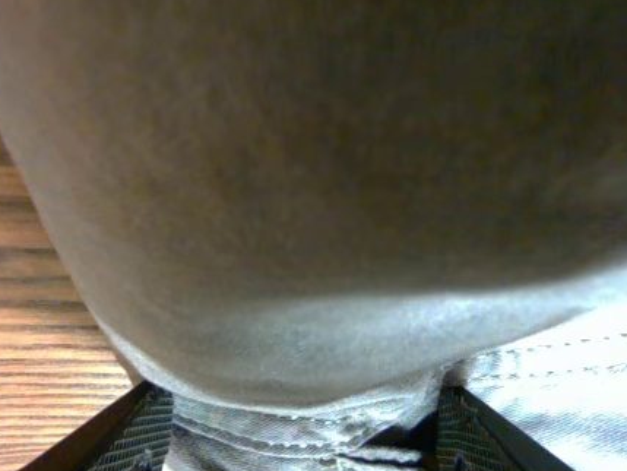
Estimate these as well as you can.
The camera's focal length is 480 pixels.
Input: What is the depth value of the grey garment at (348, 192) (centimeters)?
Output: 6.4
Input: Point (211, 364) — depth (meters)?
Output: 0.085
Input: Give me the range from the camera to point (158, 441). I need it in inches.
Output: 3.5
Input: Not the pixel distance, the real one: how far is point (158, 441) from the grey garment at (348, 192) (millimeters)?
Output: 61
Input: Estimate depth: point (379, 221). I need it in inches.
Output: 2.6
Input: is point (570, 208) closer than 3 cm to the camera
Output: no
